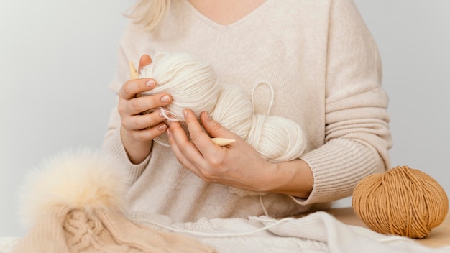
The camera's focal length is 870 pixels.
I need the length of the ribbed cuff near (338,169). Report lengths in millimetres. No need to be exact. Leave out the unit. 128
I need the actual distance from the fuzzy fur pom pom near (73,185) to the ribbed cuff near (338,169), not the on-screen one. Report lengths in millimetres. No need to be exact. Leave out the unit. 401
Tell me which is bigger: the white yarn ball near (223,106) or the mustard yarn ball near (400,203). white yarn ball
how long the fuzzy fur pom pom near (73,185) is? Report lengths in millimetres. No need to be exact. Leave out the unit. 117
